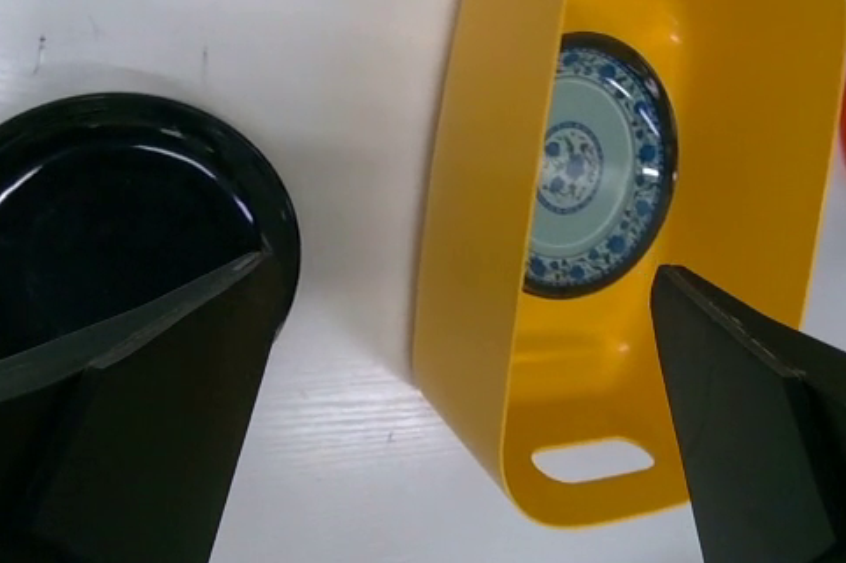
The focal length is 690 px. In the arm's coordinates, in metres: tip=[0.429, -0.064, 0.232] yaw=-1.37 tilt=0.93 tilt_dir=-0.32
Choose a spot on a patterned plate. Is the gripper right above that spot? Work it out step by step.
Patterned plate: pixel (608, 171)
Where the gripper would land: (235, 190)
Error right in the picture ≈ 0.213 m
Error up in the picture ≈ 0.002 m
Picture right, in the arm's axes = (cos(yaw), sin(yaw)) = (cos(-1.37), sin(-1.37)) = (0.199, -0.980)
Picture up, in the arm's axes = (-sin(yaw), cos(yaw)) = (0.980, 0.199)
Move = error right × picture right + error up × picture up = 0.213 × (0.199, -0.980) + 0.002 × (0.980, 0.199) = (0.044, -0.208) m
Target = tip + move = (0.429, -0.064) + (0.044, -0.208) = (0.473, -0.272) m
Length of the move = √(0.044² + (-0.208)²) = 0.213 m
Lined up (within 0.02 m)? 0.213 ≥ 0.02, so no
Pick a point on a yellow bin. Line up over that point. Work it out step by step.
Yellow bin: pixel (741, 27)
Where the gripper would land: (235, 190)
Error right in the picture ≈ 0.300 m
Error up in the picture ≈ 0.091 m
Picture right, in the arm's axes = (cos(yaw), sin(yaw)) = (cos(-1.37), sin(-1.37)) = (0.199, -0.980)
Picture up, in the arm's axes = (-sin(yaw), cos(yaw)) = (0.980, 0.199)
Move = error right × picture right + error up × picture up = 0.300 × (0.199, -0.980) + 0.091 × (0.980, 0.199) = (0.149, -0.276) m
Target = tip + move = (0.429, -0.064) + (0.149, -0.276) = (0.578, -0.340) m
Length of the move = √(0.149² + (-0.276)²) = 0.314 m
Lined up already (within 0.02 m)? 0.314 ≥ 0.02, so no
